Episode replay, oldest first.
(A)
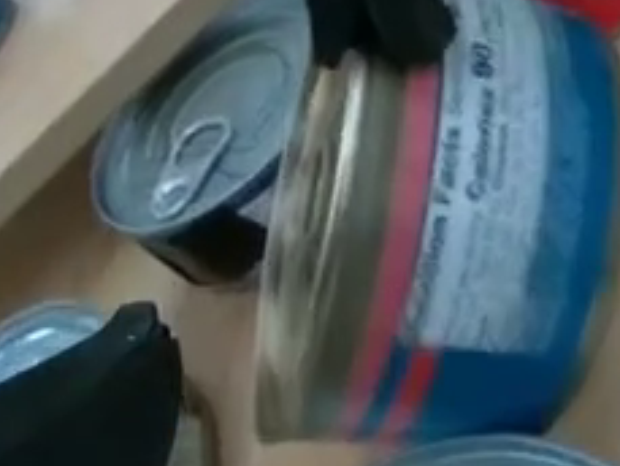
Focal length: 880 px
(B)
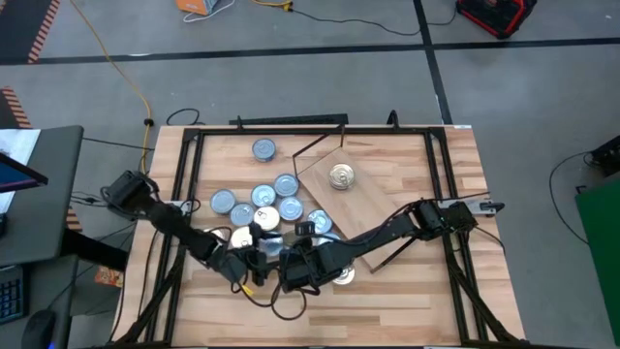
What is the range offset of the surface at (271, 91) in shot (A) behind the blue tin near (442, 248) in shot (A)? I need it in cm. Around 12.1 cm
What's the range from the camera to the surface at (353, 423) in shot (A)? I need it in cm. Around 13.1 cm
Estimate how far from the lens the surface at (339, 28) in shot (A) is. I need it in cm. Around 11.5 cm
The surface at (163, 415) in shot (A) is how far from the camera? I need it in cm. Around 10.2 cm
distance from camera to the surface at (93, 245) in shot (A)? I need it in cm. Around 30.8 cm
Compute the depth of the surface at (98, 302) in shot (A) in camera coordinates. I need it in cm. Around 28.6 cm
